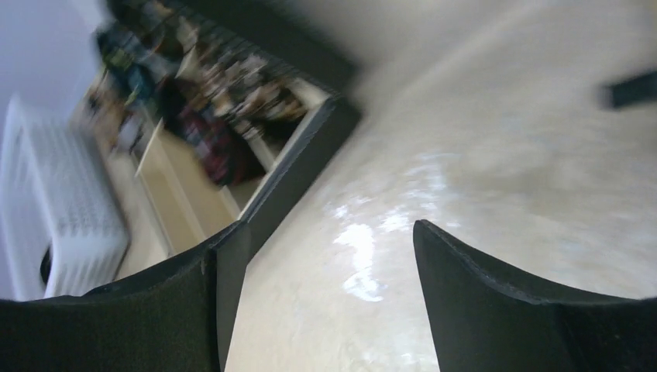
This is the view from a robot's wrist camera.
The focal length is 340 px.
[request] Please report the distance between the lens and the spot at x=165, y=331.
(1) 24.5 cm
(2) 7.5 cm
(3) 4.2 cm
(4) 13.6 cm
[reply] (2)
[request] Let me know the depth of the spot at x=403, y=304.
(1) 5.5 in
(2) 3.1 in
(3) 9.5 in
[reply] (3)
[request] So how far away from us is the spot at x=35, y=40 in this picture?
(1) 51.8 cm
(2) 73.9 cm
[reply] (1)
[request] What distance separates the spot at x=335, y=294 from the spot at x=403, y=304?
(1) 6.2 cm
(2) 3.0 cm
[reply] (1)
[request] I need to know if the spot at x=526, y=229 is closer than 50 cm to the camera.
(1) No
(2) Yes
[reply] (2)
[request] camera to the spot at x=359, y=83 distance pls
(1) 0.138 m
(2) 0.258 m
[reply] (2)
